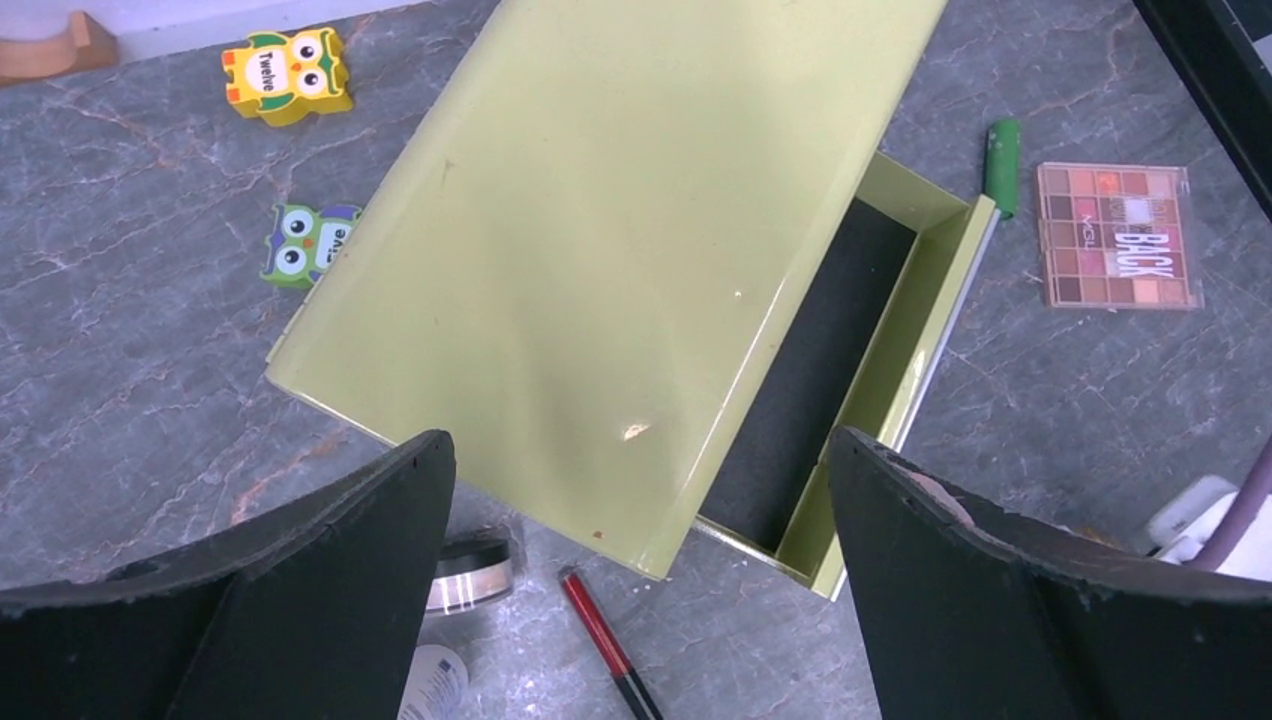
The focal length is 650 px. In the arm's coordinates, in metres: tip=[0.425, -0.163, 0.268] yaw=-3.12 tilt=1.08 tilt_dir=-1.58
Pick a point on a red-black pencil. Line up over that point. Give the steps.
Red-black pencil: at (624, 675)
Spot straight below the gripper: (627, 458)
Offset right in the image ≈ 0.004 m
Offset up in the image ≈ -0.114 m
Image right, in the arm's axes = (cos(yaw), sin(yaw)) = (cos(-3.12), sin(-3.12)) = (-1.000, -0.022)
Image up, in the arm's axes = (-sin(yaw), cos(yaw)) = (0.022, -1.000)
Move = offset right × image right + offset up × image up = 0.004 × (-1.000, -0.022) + (-0.114) × (0.022, -1.000) = (-0.007, 0.114) m
Goal = tip + move = (0.425, -0.163) + (-0.007, 0.114) = (0.418, -0.049) m
Distance to move = √((-0.007)² + 0.114²) = 0.114 m
Lined up before the move (within 0.02 m)? 0.114 ≥ 0.02, so no
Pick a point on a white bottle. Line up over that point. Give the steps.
White bottle: at (438, 674)
Spot straight below the gripper: (627, 458)
Offset right in the image ≈ -0.097 m
Offset up in the image ≈ -0.106 m
Image right, in the arm's axes = (cos(yaw), sin(yaw)) = (cos(-3.12), sin(-3.12)) = (-1.000, -0.022)
Image up, in the arm's axes = (-sin(yaw), cos(yaw)) = (0.022, -1.000)
Move = offset right × image right + offset up × image up = -0.097 × (-1.000, -0.022) + (-0.106) × (0.022, -1.000) = (0.095, 0.108) m
Goal = tip + move = (0.425, -0.163) + (0.095, 0.108) = (0.520, -0.055) m
Distance to move = √(0.095² + 0.108²) = 0.144 m
Lined up before the move (within 0.02 m)? 0.144 ≥ 0.02, so no
